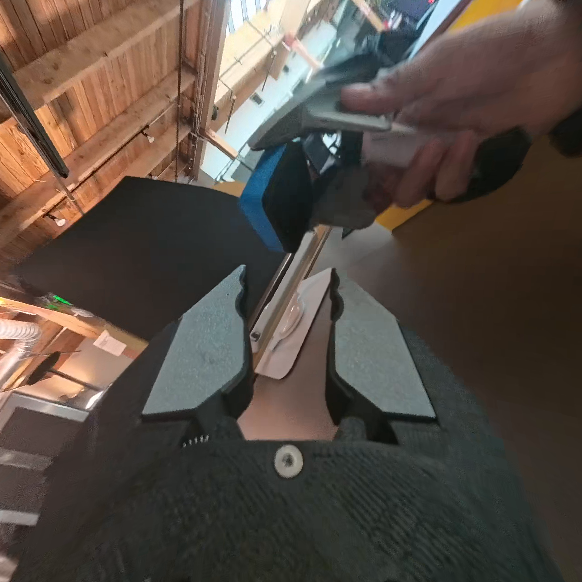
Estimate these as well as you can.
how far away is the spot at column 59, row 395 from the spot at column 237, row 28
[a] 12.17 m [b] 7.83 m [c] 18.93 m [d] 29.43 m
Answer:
[b] 7.83 m
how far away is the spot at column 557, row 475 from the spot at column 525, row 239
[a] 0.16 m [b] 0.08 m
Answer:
[a] 0.16 m
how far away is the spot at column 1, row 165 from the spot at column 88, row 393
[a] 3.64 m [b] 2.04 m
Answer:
[a] 3.64 m
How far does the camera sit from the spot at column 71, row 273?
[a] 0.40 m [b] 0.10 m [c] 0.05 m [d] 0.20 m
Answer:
[a] 0.40 m
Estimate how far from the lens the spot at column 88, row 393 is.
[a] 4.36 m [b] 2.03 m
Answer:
[a] 4.36 m
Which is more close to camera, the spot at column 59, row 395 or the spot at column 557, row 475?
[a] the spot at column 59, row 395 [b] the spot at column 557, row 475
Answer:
[b] the spot at column 557, row 475
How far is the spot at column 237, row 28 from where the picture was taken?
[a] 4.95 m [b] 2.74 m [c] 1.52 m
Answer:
[a] 4.95 m
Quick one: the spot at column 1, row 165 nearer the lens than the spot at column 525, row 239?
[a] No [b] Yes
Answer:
[a] No
